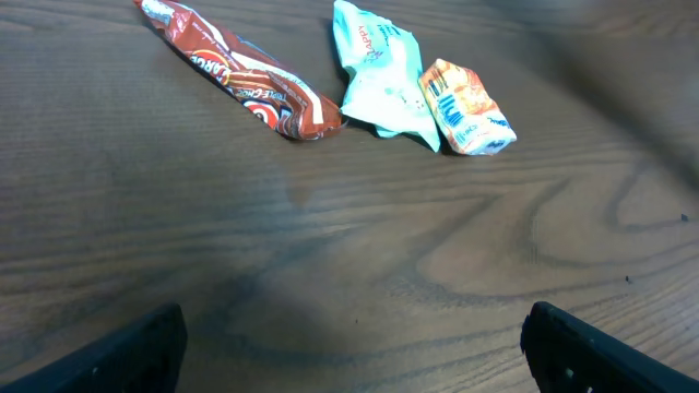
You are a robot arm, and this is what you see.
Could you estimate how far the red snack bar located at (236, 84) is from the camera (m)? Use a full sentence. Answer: Looking through the camera, the red snack bar located at (236, 84) is about 0.227 m away.
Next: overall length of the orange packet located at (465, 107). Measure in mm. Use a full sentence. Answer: Measured along its longest side, the orange packet located at (465, 107) is about 82 mm.
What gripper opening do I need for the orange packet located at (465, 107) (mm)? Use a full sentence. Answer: The orange packet located at (465, 107) has a width of 44 mm.
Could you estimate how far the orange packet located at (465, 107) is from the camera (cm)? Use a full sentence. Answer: The orange packet located at (465, 107) has a depth from the camera of 25.4 cm.
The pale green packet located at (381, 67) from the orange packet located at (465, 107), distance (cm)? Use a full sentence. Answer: The distance separating the pale green packet located at (381, 67) and the orange packet located at (465, 107) is roughly 6.8 cm.
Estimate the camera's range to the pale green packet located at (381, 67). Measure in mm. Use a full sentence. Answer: The pale green packet located at (381, 67) appears at a camera distance of 260 mm.
